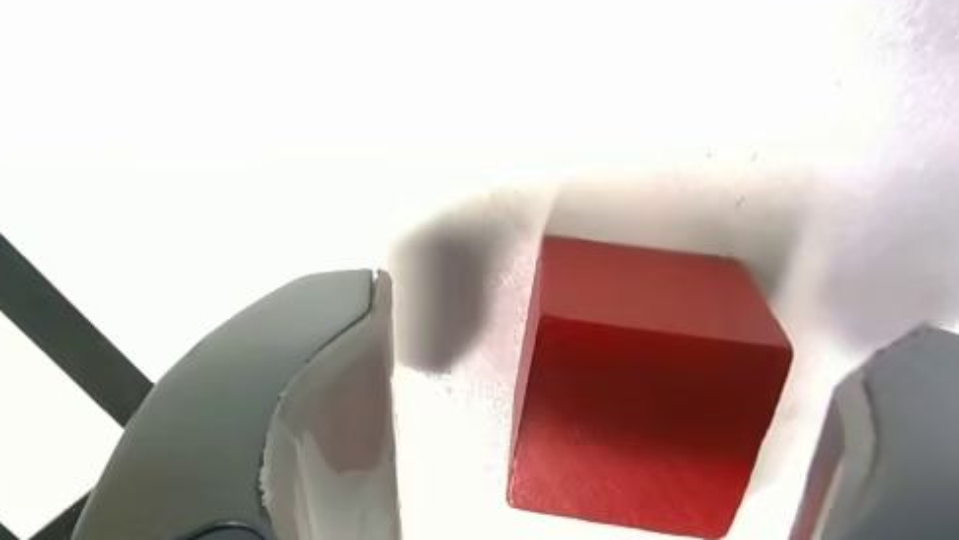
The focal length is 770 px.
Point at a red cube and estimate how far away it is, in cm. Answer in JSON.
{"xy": [656, 351], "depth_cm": 12.2}
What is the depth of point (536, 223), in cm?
15.8
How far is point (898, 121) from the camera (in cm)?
13.7
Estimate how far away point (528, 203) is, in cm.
15.6
